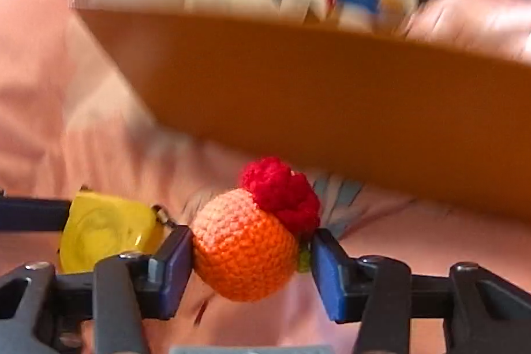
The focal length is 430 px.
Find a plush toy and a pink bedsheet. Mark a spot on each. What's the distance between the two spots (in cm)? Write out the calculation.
Plush toy: pixel (249, 231), depth ≈ 13.2 cm
Pink bedsheet: pixel (22, 99), depth ≈ 24.7 cm
Gap across the image ≈ 15.6 cm
Depth gap = 24.7 - 13.2 = 11.5 cm
Total distance = √(gap across the image² + depth gap²) = √(15.6² + 11.5²) = 19.4 cm
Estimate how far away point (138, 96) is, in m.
0.258
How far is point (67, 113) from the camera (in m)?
0.278
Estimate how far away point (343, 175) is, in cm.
23.0
